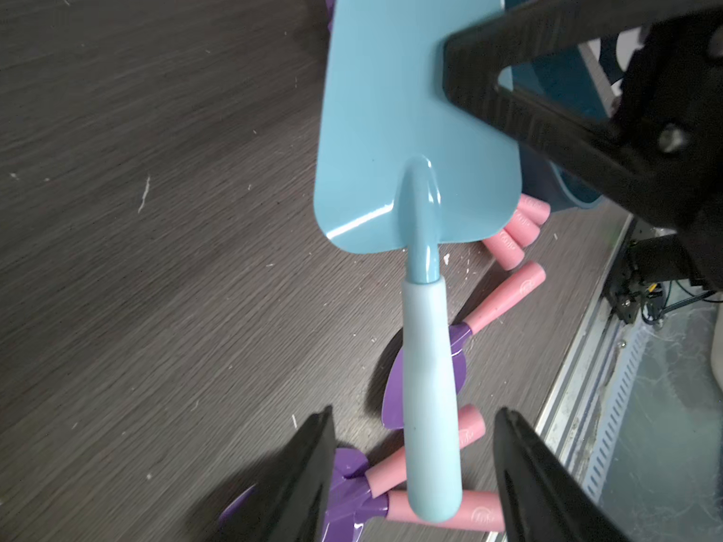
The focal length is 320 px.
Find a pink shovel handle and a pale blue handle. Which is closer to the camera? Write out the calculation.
Pink shovel handle: at (518, 285), depth ~ 31.7 cm
Pale blue handle: at (430, 391), depth ~ 10.6 cm
Depths: 10.6 < 31.7
Closer to the camera: pale blue handle
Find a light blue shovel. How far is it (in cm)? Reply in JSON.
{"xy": [417, 173], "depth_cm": 10.4}
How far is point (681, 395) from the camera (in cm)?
49.8
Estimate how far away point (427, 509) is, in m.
0.114
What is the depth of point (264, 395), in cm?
21.6
